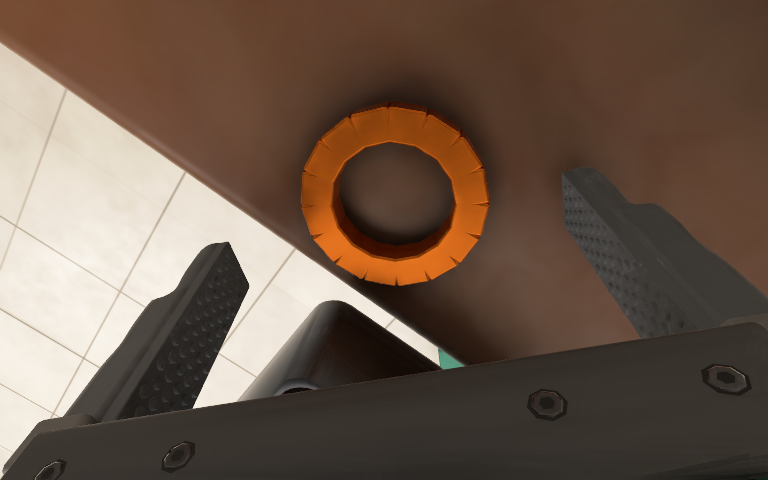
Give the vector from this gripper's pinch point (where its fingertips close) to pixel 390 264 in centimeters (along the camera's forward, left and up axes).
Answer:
(0.9, 0.1, -1.1)

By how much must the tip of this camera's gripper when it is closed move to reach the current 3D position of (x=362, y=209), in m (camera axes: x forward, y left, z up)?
(0.014, 0.011, 0.009)

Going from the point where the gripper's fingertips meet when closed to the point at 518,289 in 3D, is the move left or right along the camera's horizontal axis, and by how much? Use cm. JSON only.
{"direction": "right", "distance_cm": 4.8}

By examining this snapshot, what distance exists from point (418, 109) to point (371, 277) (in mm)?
61

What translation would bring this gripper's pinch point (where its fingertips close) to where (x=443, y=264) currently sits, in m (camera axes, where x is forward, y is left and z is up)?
(0.006, -0.018, -0.011)

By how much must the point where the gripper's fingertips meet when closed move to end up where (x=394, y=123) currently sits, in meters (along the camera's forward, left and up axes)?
(-0.012, 0.000, 0.034)

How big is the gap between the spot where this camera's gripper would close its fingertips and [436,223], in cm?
2.1

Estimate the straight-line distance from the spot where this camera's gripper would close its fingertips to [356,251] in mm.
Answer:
17

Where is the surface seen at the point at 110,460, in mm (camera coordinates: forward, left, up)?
(65, 40, -32)

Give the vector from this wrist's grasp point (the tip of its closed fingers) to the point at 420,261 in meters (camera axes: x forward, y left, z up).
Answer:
(0.007, -0.010, -0.010)

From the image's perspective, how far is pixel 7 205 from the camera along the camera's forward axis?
44.31 inches

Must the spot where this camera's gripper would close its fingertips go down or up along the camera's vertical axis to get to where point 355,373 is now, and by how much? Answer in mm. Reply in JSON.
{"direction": "down", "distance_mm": 48}

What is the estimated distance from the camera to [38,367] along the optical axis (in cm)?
136.1

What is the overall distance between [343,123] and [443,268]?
60mm

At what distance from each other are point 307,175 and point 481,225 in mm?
61

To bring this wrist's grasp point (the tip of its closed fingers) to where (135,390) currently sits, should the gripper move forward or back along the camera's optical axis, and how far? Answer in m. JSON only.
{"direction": "back", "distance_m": 0.054}

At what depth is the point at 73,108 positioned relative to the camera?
3.265 feet

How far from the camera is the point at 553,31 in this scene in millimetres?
135

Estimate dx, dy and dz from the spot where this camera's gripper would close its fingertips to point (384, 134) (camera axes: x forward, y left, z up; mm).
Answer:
(-11, 3, 31)

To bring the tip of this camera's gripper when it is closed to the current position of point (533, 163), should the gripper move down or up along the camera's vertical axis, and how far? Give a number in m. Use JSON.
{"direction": "up", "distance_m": 0.023}
